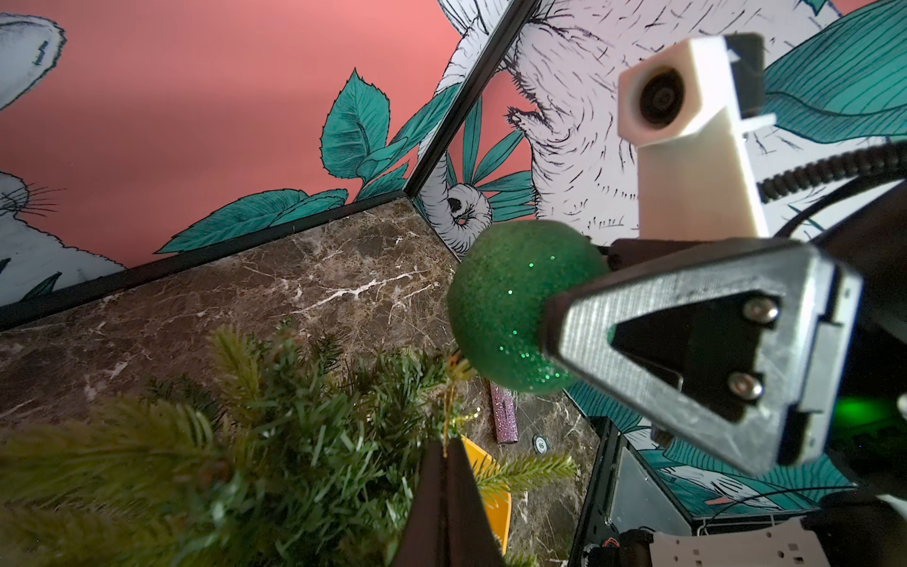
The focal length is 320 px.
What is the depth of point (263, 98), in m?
0.397
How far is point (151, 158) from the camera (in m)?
0.357
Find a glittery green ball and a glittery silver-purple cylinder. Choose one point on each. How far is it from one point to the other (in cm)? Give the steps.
Glittery green ball: pixel (527, 261), depth ≈ 9.0 cm
Glittery silver-purple cylinder: pixel (502, 404), depth ≈ 58.5 cm
Gap in the image plane ≈ 24.1 cm
Depth gap = 58.5 - 9.0 = 49.5 cm
Total distance = sqrt(gap in the image plane^2 + depth gap^2) = sqrt(24.1^2 + 49.5^2) = 55.1 cm
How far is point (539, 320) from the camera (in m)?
0.087
